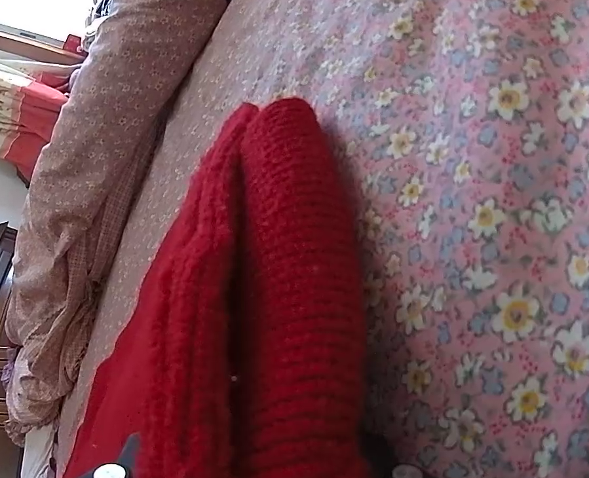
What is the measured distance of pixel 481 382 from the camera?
78 millimetres

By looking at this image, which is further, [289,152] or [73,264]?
[73,264]

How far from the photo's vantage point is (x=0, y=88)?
1871 millimetres

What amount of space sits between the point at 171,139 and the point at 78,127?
159mm

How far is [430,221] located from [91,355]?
2.062 feet

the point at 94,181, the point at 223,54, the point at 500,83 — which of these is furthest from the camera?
the point at 94,181

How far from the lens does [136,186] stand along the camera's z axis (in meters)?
0.580

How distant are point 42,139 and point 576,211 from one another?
2.739m

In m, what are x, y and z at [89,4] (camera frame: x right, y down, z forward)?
(-1.248, -1.583, 2.023)

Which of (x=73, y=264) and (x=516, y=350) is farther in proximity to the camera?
(x=73, y=264)

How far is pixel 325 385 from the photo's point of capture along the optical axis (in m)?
0.082

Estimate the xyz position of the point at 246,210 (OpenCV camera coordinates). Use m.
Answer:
(-0.014, -0.009, 0.120)

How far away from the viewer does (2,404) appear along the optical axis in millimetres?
1102

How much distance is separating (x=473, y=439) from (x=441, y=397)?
14 millimetres

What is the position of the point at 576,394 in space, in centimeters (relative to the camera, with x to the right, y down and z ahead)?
(5.5, 2.7, 5.8)

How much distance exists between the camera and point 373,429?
99 millimetres

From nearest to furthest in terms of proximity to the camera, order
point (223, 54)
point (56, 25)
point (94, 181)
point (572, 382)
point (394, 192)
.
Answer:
point (572, 382)
point (394, 192)
point (223, 54)
point (94, 181)
point (56, 25)

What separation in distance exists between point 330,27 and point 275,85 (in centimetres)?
5.3

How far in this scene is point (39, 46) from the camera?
6.663 ft

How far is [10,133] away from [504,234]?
2.856 metres

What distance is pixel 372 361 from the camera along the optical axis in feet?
0.353

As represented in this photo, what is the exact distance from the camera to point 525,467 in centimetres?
6.1

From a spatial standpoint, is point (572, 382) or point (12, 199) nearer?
point (572, 382)
